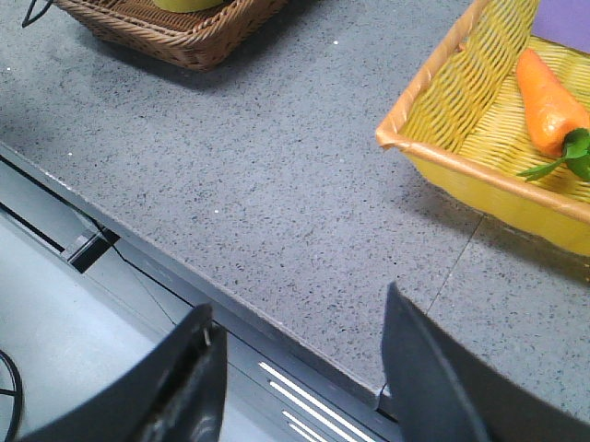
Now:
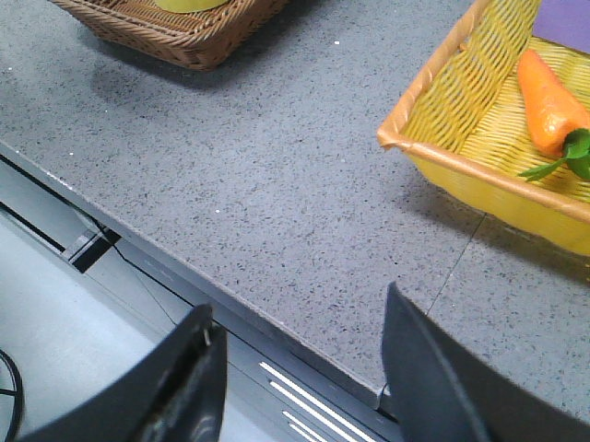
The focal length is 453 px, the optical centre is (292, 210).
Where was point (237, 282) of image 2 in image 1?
[236, 282]
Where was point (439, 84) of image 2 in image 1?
[438, 83]
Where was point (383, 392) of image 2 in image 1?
[382, 392]
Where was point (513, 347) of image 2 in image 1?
[512, 347]
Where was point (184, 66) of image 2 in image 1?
[183, 66]
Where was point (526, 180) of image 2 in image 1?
[525, 179]
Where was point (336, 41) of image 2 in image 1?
[335, 41]
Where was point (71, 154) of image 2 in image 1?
[70, 154]
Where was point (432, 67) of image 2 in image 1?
[431, 67]
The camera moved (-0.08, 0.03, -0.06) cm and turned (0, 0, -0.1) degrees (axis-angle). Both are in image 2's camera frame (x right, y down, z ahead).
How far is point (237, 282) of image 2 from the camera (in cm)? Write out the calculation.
Match in image 1: (236, 282)
Lens distortion: small
With the camera's turn undone = (236, 282) rotated by (0, 0, 0.1) degrees = (236, 282)
Parallax in x = 236 - 237 = -1 px, too small to triangulate
Depth: about 32.8 cm
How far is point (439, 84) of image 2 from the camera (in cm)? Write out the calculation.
Match in image 1: (438, 83)
Lens distortion: small
With the camera's turn undone = (438, 83) rotated by (0, 0, 0.1) degrees = (438, 83)
Parallax in x = 438 - 439 = -1 px, too small to triangulate
Depth: about 33.8 cm
